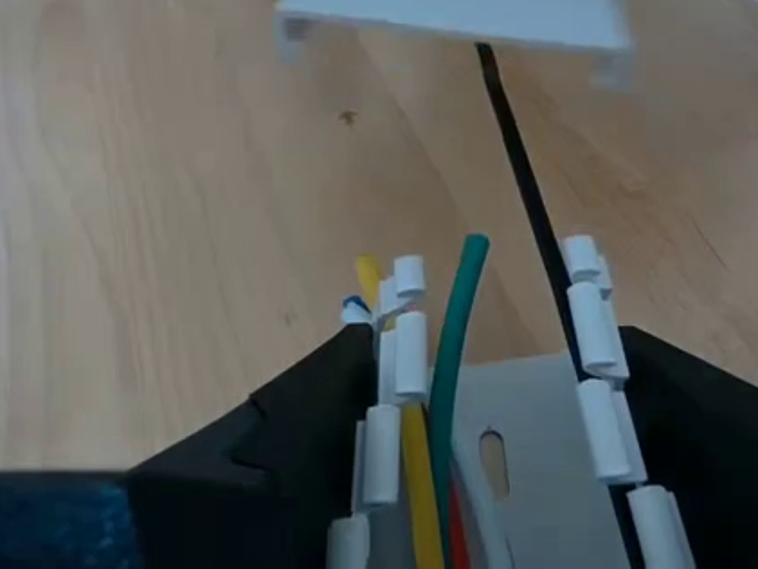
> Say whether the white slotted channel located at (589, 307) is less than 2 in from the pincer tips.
Yes.
